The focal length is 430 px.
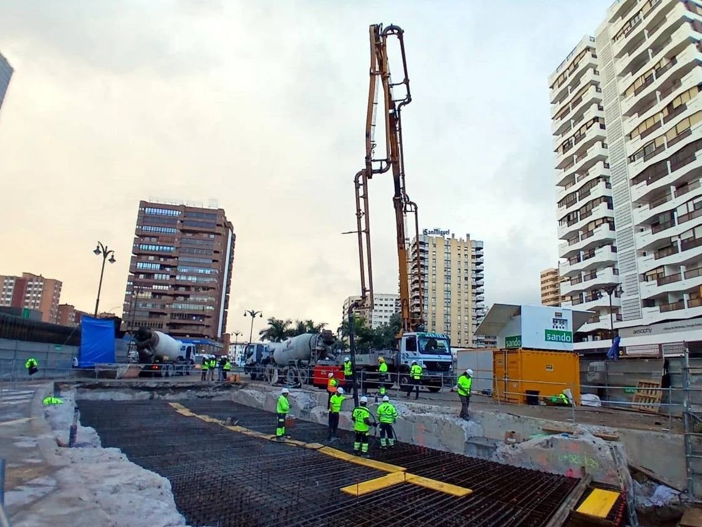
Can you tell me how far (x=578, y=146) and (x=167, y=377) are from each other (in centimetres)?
4602

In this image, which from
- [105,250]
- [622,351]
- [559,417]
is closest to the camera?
[559,417]

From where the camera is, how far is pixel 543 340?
17.8 meters

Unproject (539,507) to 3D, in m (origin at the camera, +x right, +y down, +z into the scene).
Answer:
(2.86, 3.69, 6.50)

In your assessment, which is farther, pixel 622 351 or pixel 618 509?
pixel 622 351

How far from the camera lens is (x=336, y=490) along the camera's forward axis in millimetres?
6975

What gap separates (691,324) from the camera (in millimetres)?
29008

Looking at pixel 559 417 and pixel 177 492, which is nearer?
pixel 177 492

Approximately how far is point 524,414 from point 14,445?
10.3 meters

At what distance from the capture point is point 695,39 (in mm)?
35958

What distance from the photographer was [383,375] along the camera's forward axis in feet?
55.6

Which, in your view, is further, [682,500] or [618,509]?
[682,500]

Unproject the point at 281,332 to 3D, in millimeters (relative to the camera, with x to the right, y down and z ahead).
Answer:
(-10386, 10422, 65308)

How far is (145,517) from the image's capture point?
170 inches

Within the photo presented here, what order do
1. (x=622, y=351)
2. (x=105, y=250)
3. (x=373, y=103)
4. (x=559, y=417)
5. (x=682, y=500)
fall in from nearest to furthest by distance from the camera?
(x=682, y=500), (x=559, y=417), (x=373, y=103), (x=105, y=250), (x=622, y=351)

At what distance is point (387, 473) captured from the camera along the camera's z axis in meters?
8.02

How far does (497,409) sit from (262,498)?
24.6ft

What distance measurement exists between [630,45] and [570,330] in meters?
37.8

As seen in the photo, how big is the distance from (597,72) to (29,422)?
5597cm

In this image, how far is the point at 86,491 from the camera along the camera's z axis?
4.51 metres

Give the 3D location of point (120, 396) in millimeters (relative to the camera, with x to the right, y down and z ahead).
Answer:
(-10167, 5843, 19292)

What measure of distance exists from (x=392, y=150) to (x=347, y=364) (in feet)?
34.8
